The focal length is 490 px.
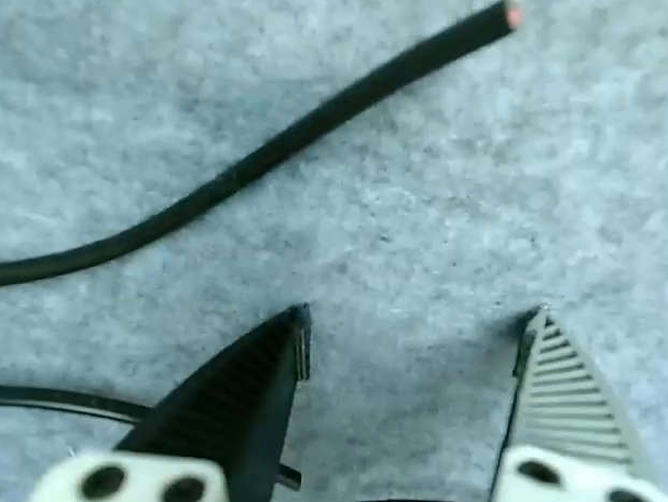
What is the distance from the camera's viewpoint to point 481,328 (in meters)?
0.116

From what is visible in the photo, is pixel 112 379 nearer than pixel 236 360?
No

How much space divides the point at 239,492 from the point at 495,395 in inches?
2.97

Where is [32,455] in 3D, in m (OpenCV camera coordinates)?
(-0.090, 0.061, 0.146)

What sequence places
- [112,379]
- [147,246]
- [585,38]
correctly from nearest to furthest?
[585,38], [147,246], [112,379]

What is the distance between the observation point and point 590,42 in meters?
0.083

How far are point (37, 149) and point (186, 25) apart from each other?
0.040m

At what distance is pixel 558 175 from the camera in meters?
0.096

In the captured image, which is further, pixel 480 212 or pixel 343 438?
pixel 343 438

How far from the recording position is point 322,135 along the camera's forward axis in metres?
0.090

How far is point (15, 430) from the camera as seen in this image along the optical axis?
14.0 centimetres

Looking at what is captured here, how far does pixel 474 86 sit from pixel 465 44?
0.014 metres

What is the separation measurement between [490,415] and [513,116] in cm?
8.1

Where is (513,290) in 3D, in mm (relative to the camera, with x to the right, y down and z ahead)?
(41, 9, 110)

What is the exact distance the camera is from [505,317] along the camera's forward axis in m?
0.114

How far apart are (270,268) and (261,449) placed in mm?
37

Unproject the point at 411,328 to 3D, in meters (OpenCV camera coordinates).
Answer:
(0.019, 0.019, 0.117)

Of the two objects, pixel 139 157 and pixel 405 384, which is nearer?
pixel 139 157

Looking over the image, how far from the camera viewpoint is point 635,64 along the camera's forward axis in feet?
0.278

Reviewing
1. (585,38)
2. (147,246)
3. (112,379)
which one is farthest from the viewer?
(112,379)

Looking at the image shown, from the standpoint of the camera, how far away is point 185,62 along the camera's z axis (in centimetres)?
8.7

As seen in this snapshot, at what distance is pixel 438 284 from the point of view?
0.361 feet
